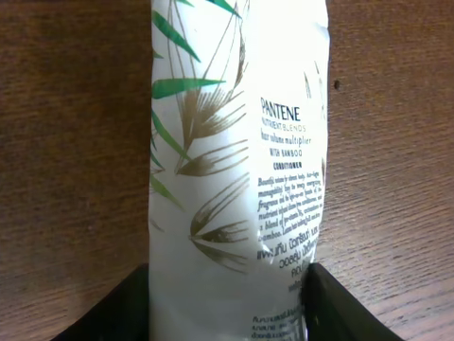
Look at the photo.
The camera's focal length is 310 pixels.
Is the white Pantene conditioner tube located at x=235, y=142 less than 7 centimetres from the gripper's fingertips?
yes
